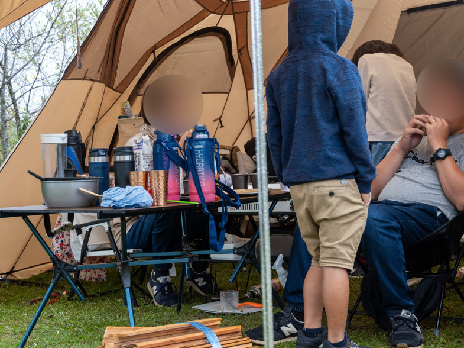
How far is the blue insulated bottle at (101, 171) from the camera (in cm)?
233.8
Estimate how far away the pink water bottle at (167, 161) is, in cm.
227.9
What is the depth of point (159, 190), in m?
2.150
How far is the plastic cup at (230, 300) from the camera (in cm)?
265.0
